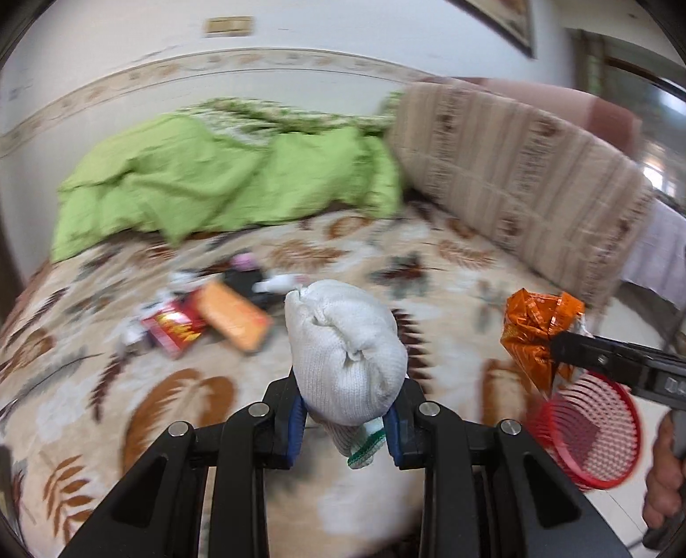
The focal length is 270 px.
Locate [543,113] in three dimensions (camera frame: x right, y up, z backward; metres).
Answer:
(0.434, 0.365, -0.387)

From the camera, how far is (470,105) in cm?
52.4

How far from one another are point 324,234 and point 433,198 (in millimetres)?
379

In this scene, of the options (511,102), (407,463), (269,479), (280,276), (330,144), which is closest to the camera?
(407,463)

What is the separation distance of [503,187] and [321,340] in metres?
0.635

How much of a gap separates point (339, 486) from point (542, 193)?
613 mm

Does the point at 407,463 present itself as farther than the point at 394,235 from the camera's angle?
No

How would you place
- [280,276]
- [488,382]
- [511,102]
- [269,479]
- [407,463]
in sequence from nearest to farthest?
1. [407,463]
2. [269,479]
3. [488,382]
4. [280,276]
5. [511,102]

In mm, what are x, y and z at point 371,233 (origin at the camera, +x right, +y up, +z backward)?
(67, 106, -631)

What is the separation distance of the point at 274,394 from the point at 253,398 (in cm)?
20.3

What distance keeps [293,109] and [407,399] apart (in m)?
0.926

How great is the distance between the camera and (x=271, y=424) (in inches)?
2.87

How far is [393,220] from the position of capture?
715mm

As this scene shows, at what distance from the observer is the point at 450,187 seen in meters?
0.677

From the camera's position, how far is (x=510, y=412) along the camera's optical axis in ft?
0.813

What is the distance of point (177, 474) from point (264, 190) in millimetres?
701

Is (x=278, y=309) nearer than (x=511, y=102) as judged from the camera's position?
Yes

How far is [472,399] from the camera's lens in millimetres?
259

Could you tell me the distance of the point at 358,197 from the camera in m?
0.811

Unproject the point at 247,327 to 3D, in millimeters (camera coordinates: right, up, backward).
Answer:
(-113, -57, -306)

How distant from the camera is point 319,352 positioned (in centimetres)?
7.8

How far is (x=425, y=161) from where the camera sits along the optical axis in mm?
702

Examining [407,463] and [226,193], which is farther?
[226,193]
